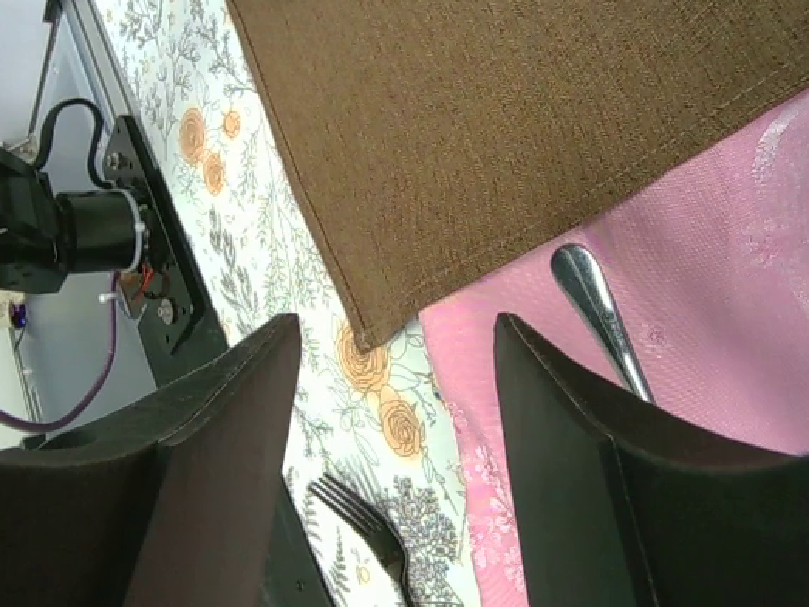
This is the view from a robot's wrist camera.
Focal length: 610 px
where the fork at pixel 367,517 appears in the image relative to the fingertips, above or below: below
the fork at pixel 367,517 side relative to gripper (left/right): left
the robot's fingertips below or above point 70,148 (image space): below
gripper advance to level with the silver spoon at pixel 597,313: 3.4 cm
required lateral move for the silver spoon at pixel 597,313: right
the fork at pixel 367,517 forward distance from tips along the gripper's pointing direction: 1.0 cm
